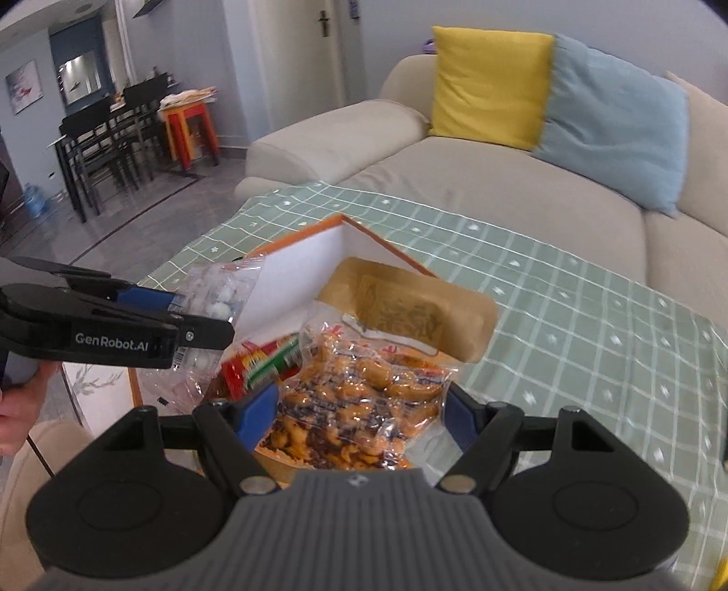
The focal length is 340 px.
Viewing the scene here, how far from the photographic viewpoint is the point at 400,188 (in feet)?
2.294

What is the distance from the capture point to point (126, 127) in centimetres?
205.2

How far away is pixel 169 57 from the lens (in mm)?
1991

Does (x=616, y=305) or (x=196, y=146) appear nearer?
(x=616, y=305)

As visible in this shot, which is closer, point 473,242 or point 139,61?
point 473,242

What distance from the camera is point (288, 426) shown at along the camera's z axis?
117 mm

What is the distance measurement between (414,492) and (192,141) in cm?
277.8

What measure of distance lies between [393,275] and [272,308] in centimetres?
31.8

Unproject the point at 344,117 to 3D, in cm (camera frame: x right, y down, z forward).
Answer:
(-4.6, -59.0, 94.4)

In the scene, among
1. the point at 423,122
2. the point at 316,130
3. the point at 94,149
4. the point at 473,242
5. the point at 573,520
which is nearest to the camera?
the point at 573,520

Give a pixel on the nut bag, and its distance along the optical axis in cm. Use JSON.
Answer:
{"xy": [364, 400], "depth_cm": 12.1}

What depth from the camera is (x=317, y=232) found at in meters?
0.406

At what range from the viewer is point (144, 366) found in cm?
13.2

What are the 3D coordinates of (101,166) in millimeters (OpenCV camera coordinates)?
(-2187, -1200, 2095)

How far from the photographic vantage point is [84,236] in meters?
1.834

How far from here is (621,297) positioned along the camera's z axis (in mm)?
427

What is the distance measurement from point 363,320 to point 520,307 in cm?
36.8

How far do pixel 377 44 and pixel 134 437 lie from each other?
5.496 feet
